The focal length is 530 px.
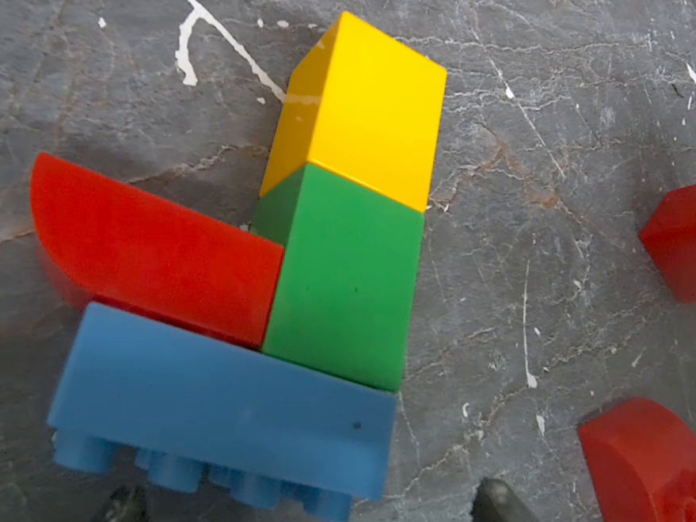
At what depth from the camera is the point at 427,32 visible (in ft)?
0.589

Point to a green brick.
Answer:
[340,275]

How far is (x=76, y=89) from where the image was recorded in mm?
120

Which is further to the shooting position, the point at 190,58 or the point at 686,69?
the point at 686,69

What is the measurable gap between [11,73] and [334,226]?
8.1 centimetres

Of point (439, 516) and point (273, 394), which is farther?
point (439, 516)

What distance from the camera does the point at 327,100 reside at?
11.7 cm

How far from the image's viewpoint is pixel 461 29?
0.188 m

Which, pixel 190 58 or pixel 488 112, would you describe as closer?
pixel 190 58

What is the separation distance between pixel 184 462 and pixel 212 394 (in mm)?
12

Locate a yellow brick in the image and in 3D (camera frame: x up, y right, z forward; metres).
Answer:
[362, 112], at (0.033, 0.003, 0.121)

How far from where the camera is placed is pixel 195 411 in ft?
0.308

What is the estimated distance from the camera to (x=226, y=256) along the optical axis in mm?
100

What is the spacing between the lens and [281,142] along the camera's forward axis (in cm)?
13.5

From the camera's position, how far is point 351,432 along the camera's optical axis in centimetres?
10.8

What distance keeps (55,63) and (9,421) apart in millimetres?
75

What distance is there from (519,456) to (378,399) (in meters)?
0.077

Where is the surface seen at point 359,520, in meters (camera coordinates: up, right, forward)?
(-0.061, 0.002, 0.140)

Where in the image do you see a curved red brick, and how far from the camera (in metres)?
(151, 249), 0.094 metres

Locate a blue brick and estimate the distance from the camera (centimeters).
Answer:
(220, 401), 9.6 centimeters

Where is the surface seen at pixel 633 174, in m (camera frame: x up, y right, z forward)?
(0.034, 0.115, 0.224)
